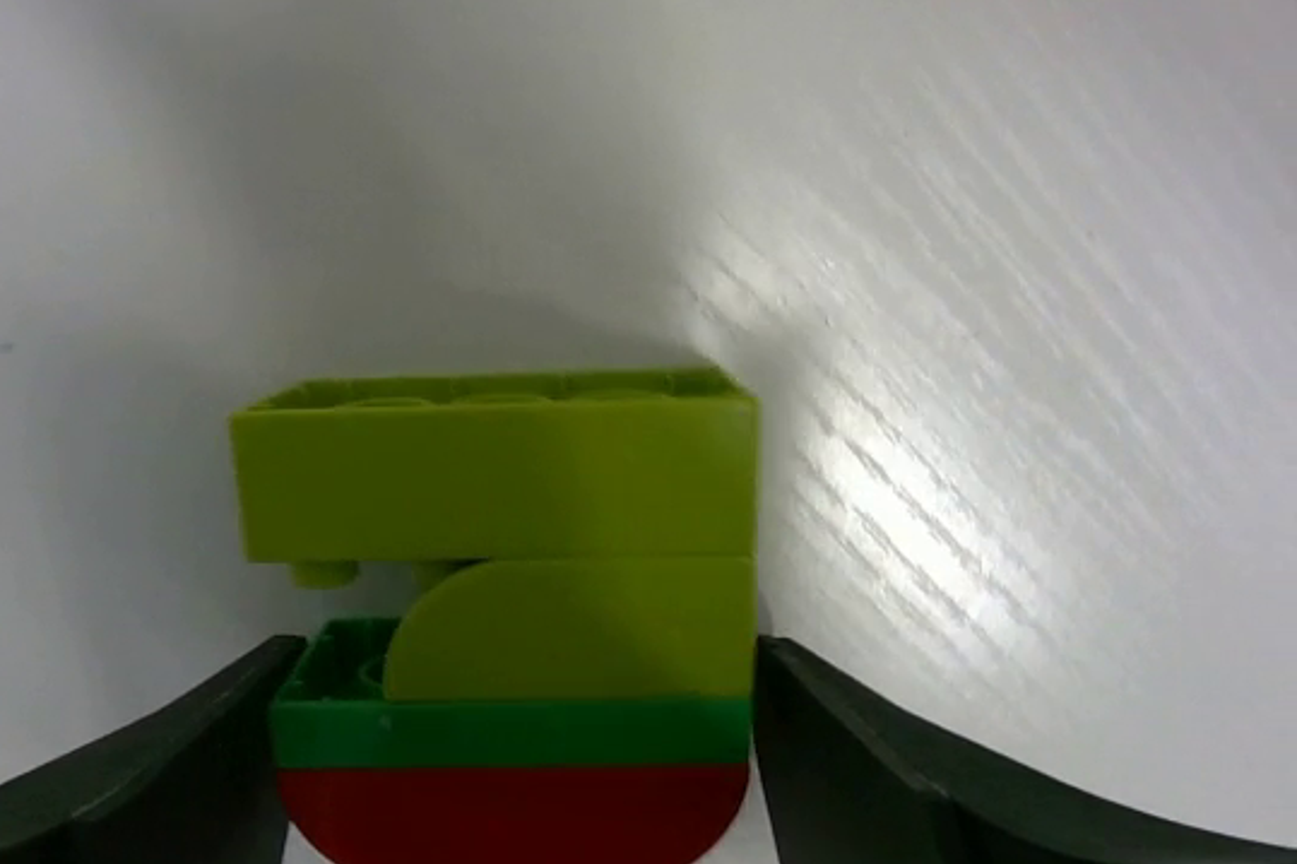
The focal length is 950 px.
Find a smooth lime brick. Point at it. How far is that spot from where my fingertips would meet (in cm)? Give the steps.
Where the fingertips would meet: at (526, 662), depth ~ 14.9 cm
Smooth lime brick: at (571, 463), depth ~ 11.2 cm
Ahead = object depth - fingertip depth = 11.2 - 14.9 = -3.7 cm
Right of the fingertips ~ 0.6 cm
Down from the fingertips ~ -2.9 cm
Distance = sqrt(ahead**2 + right**2 + down**2) = sqrt((-3.7)**2 + 0.6**2 + (-2.9)**2) = 4.7 cm
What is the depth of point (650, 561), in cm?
11.4
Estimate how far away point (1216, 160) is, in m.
0.129
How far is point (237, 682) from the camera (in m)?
0.122
